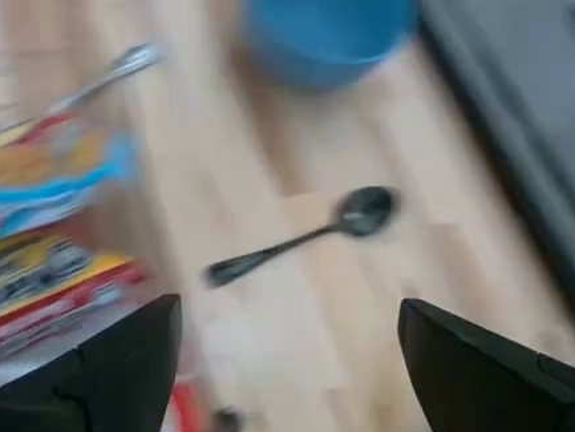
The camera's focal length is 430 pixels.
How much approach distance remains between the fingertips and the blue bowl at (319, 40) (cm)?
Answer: 36.1 cm from the fingertips.
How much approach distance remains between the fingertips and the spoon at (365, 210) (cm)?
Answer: 23.6 cm from the fingertips.
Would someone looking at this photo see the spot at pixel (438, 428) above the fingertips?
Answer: No.
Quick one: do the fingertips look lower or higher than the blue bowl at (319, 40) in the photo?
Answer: In the photo, the fingertips appear lower than the blue bowl at (319, 40).
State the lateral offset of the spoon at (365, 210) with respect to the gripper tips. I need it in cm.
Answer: Approximately 7.9 cm to the right.
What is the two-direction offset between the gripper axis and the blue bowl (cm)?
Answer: 5.3 cm to the right and 9.1 cm up, roughly.
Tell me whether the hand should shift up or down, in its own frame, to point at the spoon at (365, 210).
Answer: In gripper coordinates, the vertical direction toward the spoon at (365, 210) is down.
